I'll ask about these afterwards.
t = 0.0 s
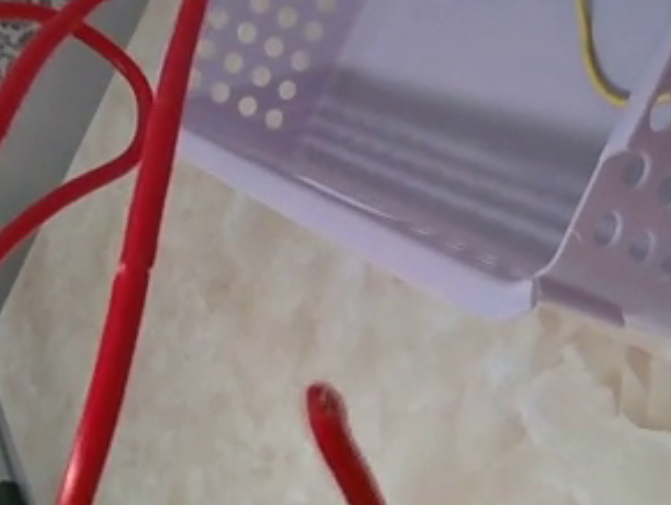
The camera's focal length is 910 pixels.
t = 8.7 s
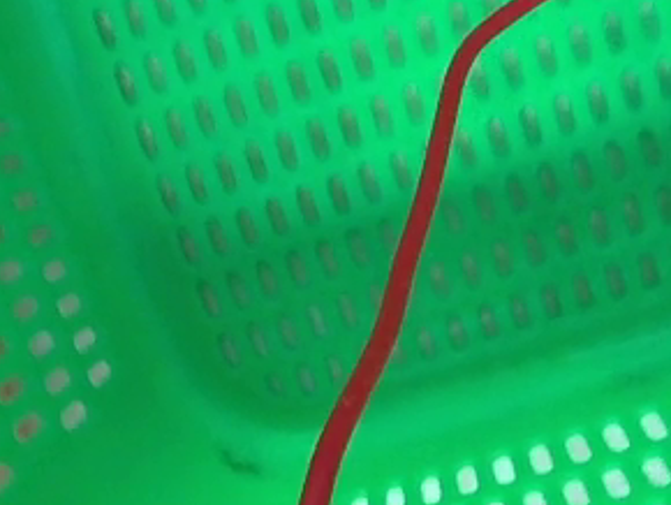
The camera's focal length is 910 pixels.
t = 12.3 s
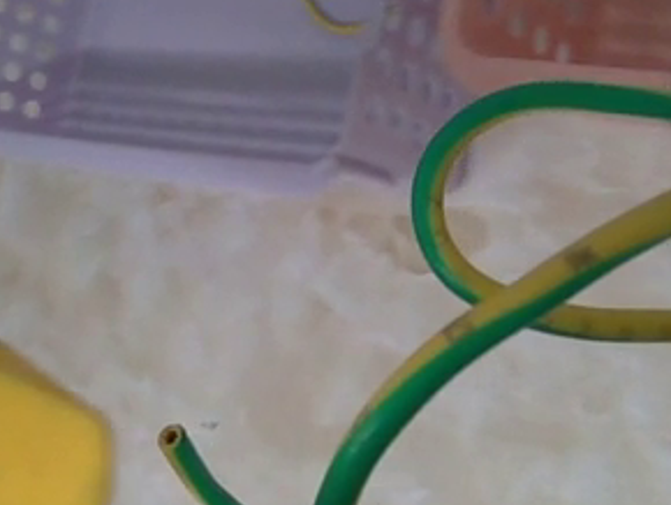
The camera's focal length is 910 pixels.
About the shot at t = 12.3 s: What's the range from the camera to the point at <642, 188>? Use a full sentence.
The range from the camera to the point at <642, 188> is 29.3 cm.
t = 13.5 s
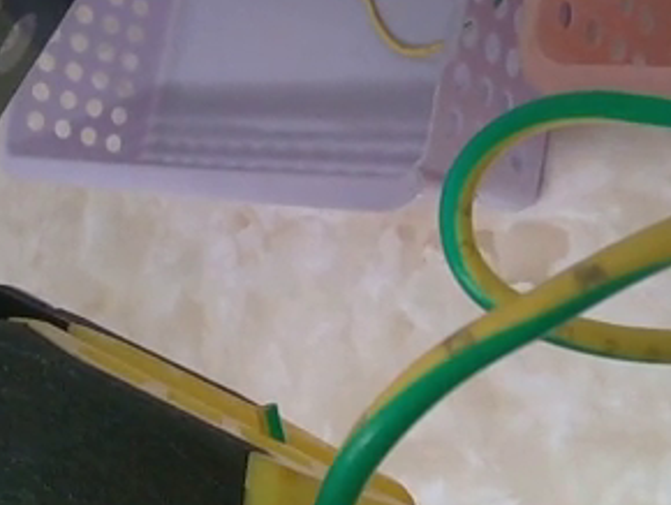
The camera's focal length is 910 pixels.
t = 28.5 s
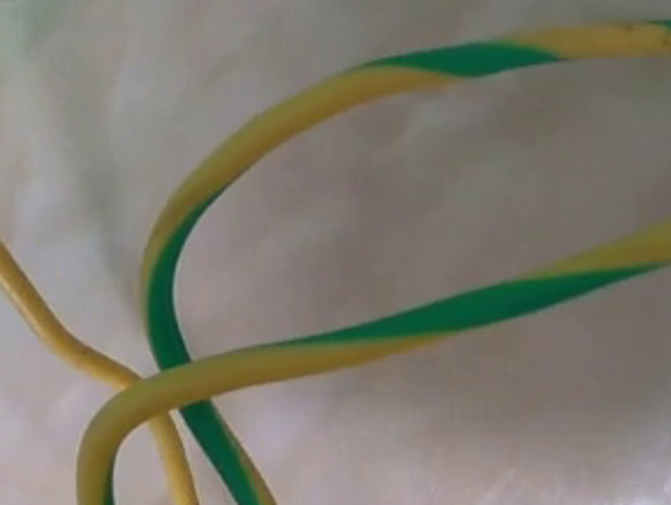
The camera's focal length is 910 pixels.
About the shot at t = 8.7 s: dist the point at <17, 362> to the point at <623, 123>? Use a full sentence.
distance from the point at <17, 362> to the point at <623, 123> is roughly 12.2 cm
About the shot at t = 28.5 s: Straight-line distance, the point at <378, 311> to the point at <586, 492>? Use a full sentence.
The vector from the point at <378, 311> to the point at <586, 492> has a length of 3.1 cm.
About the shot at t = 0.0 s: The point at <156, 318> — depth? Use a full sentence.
Seen from the camera, the point at <156, 318> lies at a depth of 50.5 cm.
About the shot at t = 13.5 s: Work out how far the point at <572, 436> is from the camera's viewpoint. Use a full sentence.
Seen from the camera, the point at <572, 436> lies at a depth of 31.4 cm.
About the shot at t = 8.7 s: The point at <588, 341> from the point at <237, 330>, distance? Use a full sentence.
In the real scene, the point at <588, 341> and the point at <237, 330> are separated by 7.2 cm, point to point.
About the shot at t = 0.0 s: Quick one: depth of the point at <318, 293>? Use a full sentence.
The estimated depth of the point at <318, 293> from the camera is 40.1 cm.
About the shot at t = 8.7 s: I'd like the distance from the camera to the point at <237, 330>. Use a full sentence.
Along the camera's viewing axis, the point at <237, 330> is 19.1 cm out.
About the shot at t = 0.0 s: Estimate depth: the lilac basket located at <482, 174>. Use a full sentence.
The picture puts the lilac basket located at <482, 174> at a depth of 34.5 cm.
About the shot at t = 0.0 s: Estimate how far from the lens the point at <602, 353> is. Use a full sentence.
The distance from the camera to the point at <602, 353> is 28.2 cm.
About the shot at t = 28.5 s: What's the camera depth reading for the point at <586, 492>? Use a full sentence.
The camera is separated from the point at <586, 492> by 10.5 cm.
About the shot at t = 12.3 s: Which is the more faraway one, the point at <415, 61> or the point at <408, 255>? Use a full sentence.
Of the point at <415, 61> and the point at <408, 255>, the camera is farther from the point at <408, 255>.
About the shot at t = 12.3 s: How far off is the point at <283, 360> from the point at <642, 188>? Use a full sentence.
A string stretched from the point at <642, 188> to the point at <283, 360> would measure 15.2 cm.
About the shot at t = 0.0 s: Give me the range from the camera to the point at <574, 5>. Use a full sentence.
In camera coordinates, the point at <574, 5> has a depth of 33.4 cm.
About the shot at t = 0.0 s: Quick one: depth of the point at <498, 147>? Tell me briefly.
The depth of the point at <498, 147> is 34.3 cm.
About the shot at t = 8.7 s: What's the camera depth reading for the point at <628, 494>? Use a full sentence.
The camera sees the point at <628, 494> at a depth of 15.7 cm.
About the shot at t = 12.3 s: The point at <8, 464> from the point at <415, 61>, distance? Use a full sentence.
Taking depth into account, the point at <8, 464> and the point at <415, 61> are 19.1 cm apart.
